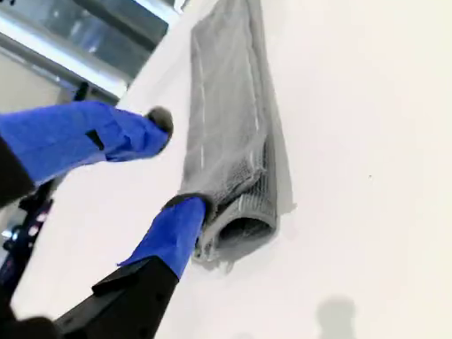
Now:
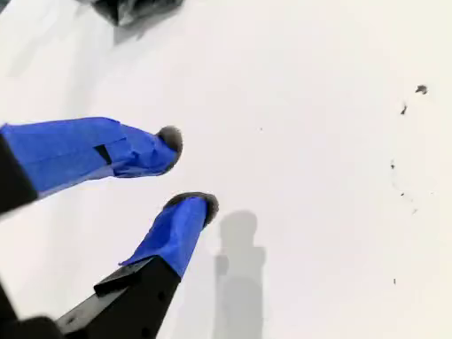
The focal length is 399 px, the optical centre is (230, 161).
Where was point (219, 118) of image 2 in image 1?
[324, 173]
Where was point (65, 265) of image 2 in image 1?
[187, 326]
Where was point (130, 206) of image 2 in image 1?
[246, 265]
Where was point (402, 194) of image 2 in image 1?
out of view
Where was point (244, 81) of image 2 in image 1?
[344, 138]
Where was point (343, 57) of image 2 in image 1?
[443, 103]
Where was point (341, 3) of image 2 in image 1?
[432, 56]
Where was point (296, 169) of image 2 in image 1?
[414, 212]
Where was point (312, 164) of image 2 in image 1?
[430, 205]
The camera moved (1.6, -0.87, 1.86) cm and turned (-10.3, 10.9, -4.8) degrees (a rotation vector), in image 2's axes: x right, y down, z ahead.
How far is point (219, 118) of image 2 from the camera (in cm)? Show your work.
Same point in image 1: (324, 173)
Lens distortion: small
Without the rotation = (324, 173) rotated by (10.3, -10.9, 4.8) degrees = (249, 106)
Parallax in x = 249 - 219 = 30 px
Pixels from centre = 249 - 230 = 19 px
Depth = (focal length * move right - pixels from centre * move ahead) / parallax = (399 * 1.6 - 19 * 1.86) / 30 = (638.4 - 35.34) / 30 = 603.06 / 30 = 20.1 cm
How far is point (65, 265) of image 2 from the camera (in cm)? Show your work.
Same point in image 1: (187, 326)
Lens distortion: small
Without the rotation = (187, 326) rotated by (10.3, -10.9, 4.8) degrees = (101, 245)
Parallax in x = 101 - 65 = 36 px
Pixels from centre = 101 - 230 = -129 px
Depth = (focal length * move right - pixels from centre * move ahead) / parallax = (399 * 1.6 - (-129) * 1.86) / 36 = (638.4 - (-239.94)) / 36 = 878.34 / 36 = 24.4 cm
